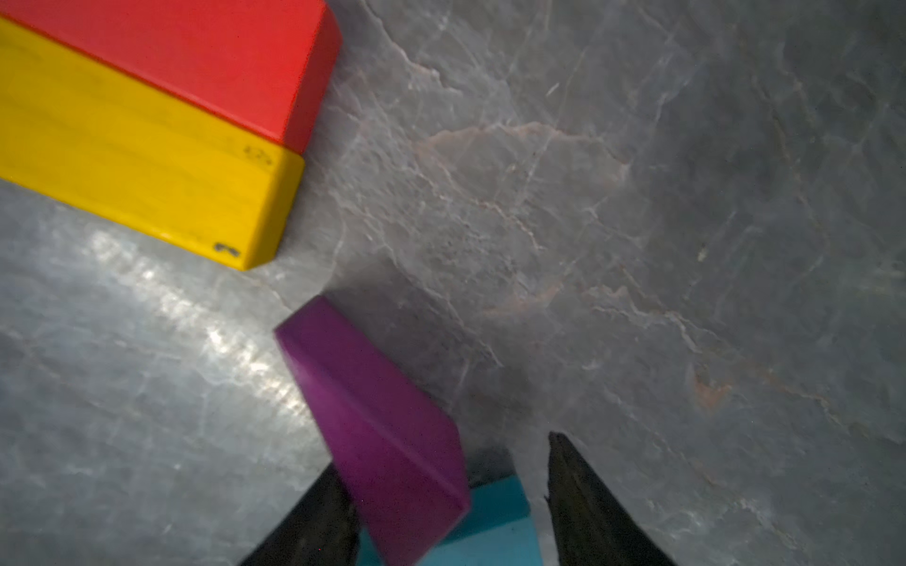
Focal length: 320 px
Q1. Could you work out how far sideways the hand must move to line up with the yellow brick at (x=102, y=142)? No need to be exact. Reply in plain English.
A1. 0.07 m to the left, approximately.

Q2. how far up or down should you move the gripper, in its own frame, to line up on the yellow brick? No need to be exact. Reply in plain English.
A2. Around 0.08 m up, I think.

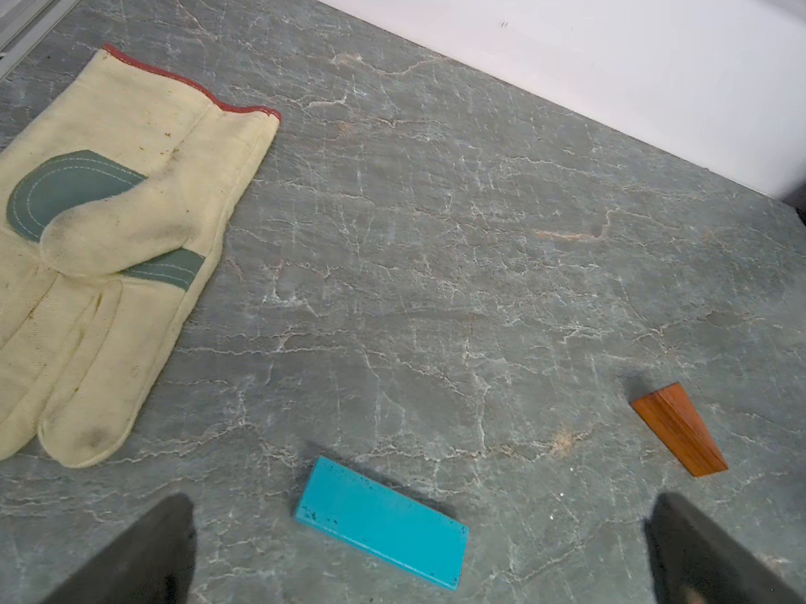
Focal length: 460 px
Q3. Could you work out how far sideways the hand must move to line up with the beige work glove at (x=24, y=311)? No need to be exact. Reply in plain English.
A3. 0.19 m to the left, approximately.

